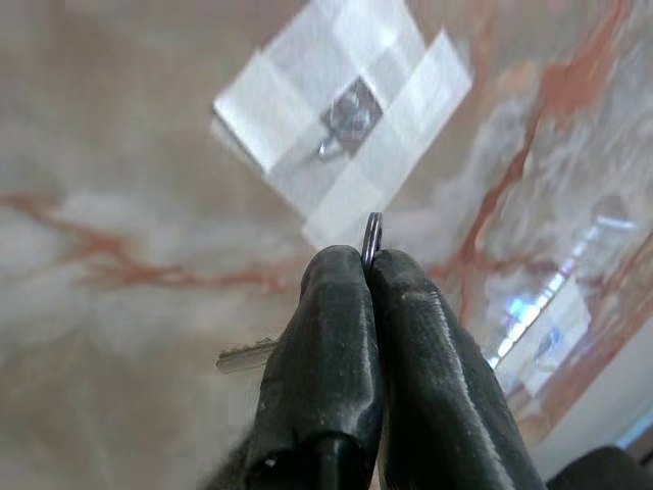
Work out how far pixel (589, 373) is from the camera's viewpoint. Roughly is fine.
49 centimeters
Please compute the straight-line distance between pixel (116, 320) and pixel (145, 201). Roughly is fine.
5 centimeters
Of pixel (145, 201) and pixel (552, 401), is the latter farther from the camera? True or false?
true
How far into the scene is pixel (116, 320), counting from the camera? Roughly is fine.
17 centimeters
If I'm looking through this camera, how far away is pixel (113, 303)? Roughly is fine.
16 centimeters
